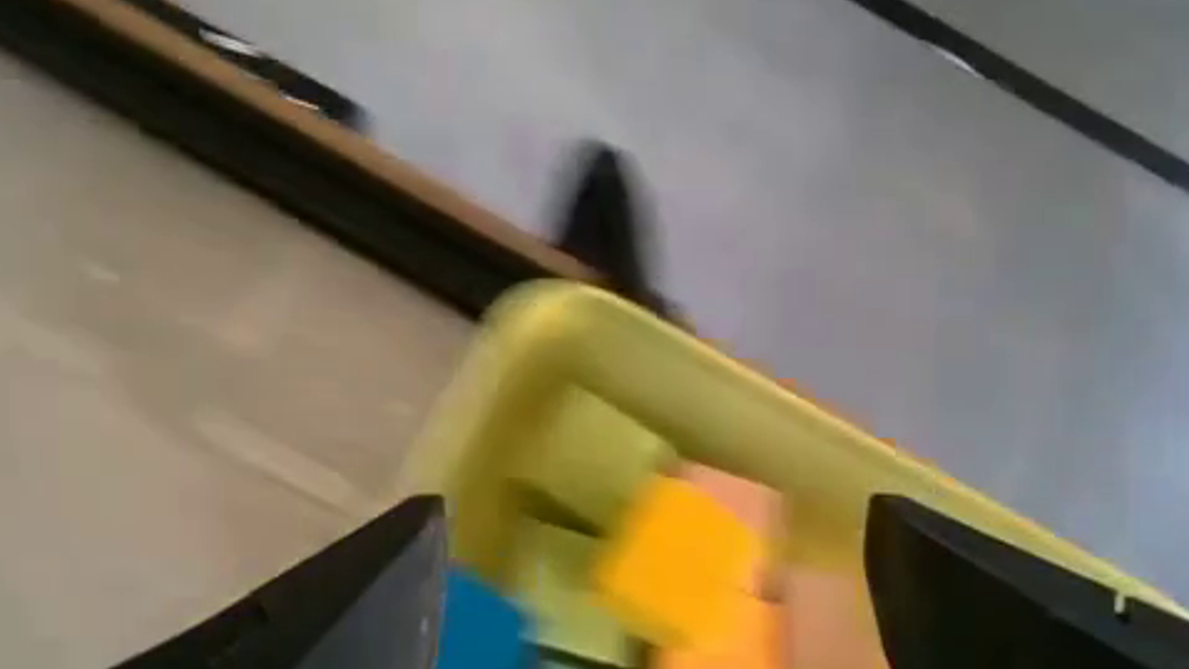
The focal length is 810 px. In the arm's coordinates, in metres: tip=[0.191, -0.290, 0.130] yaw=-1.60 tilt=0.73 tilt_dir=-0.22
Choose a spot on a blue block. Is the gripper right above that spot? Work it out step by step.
Blue block: at (486, 647)
Where the gripper would land: (550, 615)
Error right in the picture ≈ -0.018 m
Error up in the picture ≈ -0.010 m
Picture right, in the arm's axes = (cos(yaw), sin(yaw)) = (cos(-1.60), sin(-1.60)) = (-0.029, -1.000)
Picture up, in the arm's axes = (-sin(yaw), cos(yaw)) = (1.000, -0.029)
Move = error right · picture right + error up · picture up = -0.018 · (-0.029, -1.000) + (-0.010) · (1.000, -0.029) = (-0.009, 0.018) m
Goal = tip + move = (0.191, -0.290) + (-0.009, 0.018) = (0.182, -0.272) m
Length of the move = √((-0.009)² + 0.018²) = 0.02012 m
Lined up (within 0.02 m)? 0.02012 ≥ 0.02, so no
